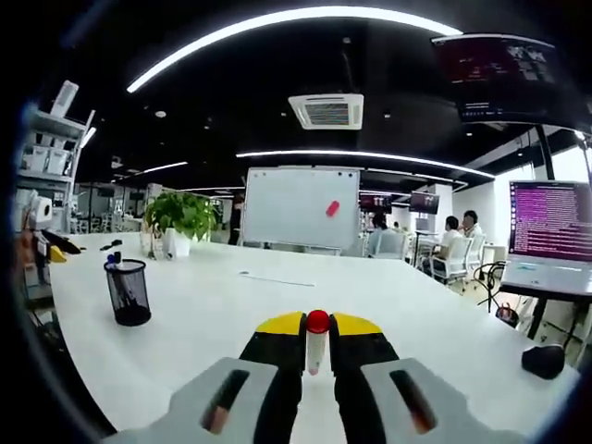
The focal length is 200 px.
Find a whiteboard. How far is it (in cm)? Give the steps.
Location: (289, 199)
Endpoints: (298, 244), (304, 168)
Apparent size = sqrt((304 - 298)^2 + (244 - 168)^2) = 76 px
True size ≈ 59.5 cm
Distance from the camera = focal length * true size / apparent size = 200 * 59.5 / 76 = 156.6 cm
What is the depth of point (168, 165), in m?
4.339
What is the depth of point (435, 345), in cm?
22.7
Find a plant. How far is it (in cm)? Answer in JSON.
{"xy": [188, 213], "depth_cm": 69.9}
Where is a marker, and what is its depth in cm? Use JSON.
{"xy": [317, 319], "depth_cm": 10.5}
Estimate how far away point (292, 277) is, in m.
0.658
